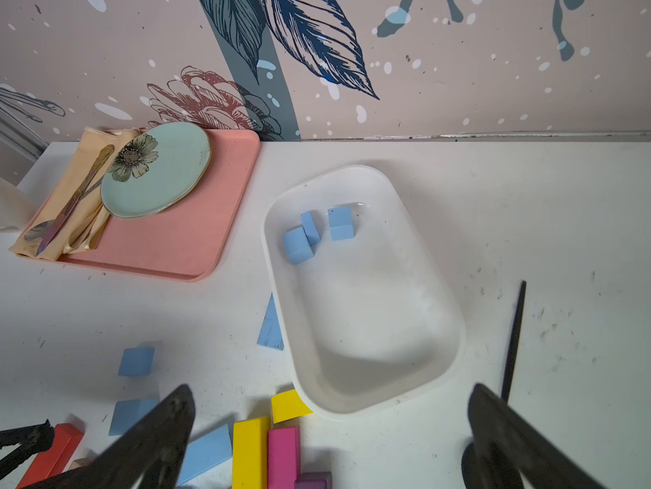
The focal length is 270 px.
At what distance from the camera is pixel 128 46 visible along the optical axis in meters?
0.425

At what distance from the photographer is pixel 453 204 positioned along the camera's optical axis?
36.6cm

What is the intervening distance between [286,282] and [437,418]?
20.7cm

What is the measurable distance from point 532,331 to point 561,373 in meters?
0.041

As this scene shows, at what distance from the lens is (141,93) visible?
1.607 ft

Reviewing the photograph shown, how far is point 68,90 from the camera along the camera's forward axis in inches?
20.15

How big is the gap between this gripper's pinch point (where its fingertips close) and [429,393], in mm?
230

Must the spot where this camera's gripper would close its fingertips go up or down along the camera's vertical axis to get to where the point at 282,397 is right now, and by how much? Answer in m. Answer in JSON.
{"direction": "down", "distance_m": 0.100}

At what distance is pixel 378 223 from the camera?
0.368 meters

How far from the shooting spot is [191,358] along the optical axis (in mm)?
342

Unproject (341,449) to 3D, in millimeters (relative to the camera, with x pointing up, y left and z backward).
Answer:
(-189, -16, -273)

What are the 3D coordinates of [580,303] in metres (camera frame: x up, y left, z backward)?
(-0.059, -0.273, -0.288)

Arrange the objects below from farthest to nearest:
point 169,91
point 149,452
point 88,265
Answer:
point 169,91, point 88,265, point 149,452

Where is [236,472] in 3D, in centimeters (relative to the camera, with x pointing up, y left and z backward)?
(-19.5, 8.2, -25.7)

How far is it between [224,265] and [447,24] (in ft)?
1.332

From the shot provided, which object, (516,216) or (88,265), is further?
(88,265)

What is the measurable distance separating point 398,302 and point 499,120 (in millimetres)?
313

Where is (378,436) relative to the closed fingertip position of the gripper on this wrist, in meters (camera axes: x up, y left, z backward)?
(-0.127, -0.050, -0.176)

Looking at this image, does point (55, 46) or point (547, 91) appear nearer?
point (547, 91)

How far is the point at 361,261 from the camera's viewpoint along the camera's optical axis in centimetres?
35.1

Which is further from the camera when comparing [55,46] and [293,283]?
[55,46]

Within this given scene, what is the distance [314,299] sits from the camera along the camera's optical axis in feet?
1.120

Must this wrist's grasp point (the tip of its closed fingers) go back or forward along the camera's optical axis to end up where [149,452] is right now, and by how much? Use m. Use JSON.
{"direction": "back", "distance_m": 0.022}

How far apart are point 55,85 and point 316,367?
0.657m

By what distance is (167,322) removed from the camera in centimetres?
36.9

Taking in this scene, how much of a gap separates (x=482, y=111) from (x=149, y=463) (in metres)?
0.497

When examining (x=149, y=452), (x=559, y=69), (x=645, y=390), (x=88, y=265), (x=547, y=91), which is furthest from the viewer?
(x=88, y=265)
